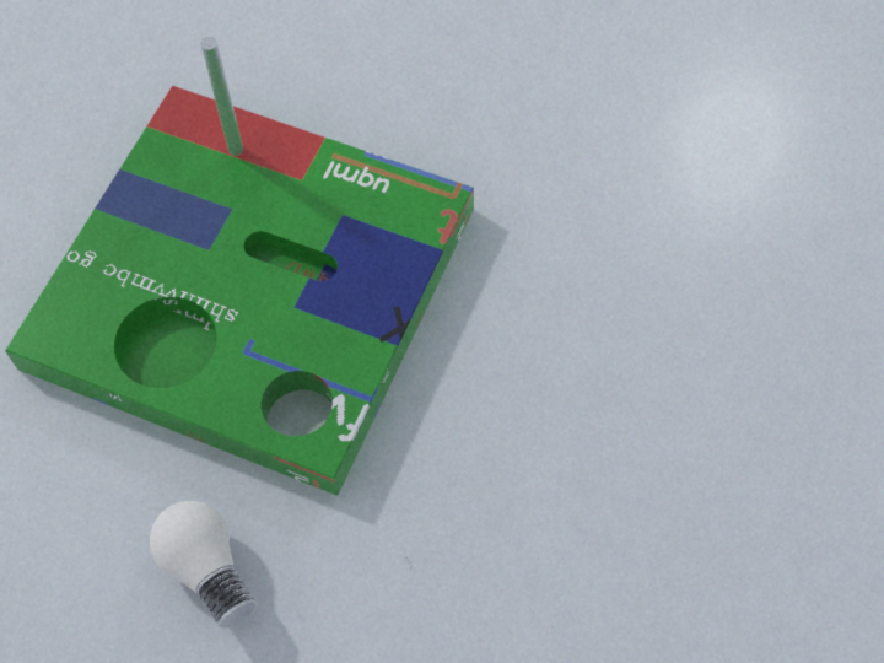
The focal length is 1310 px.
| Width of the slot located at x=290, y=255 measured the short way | 1.0 cm |
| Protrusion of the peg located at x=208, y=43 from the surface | 5.1 cm |
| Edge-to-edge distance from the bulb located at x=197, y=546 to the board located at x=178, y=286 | 1.9 cm |
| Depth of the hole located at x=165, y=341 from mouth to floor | 0.9 cm |
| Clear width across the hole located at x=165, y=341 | 3.0 cm |
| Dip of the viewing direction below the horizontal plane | 63° |
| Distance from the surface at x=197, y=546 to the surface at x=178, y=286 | 8.4 cm |
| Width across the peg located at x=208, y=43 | 0.5 cm |
